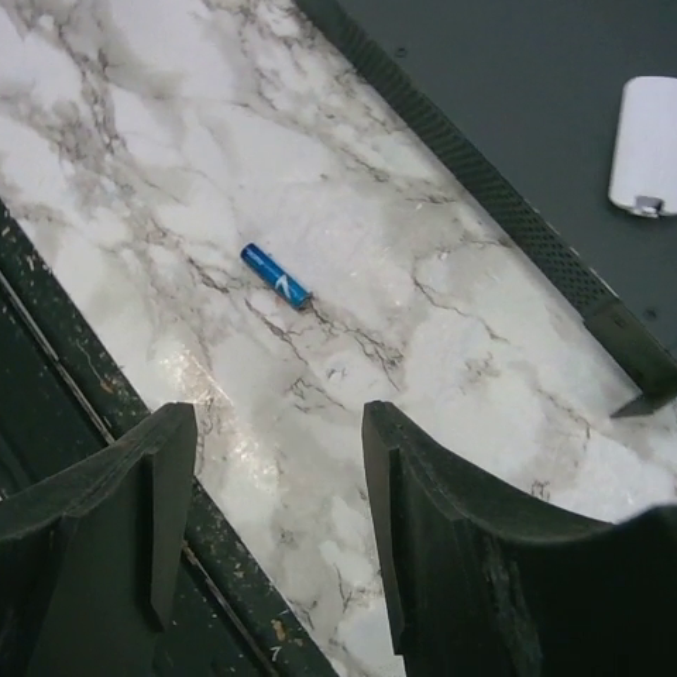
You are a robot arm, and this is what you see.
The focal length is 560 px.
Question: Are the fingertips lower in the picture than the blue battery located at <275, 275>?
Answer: yes

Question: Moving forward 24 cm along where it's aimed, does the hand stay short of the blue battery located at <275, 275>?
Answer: no

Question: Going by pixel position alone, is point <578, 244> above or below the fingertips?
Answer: above

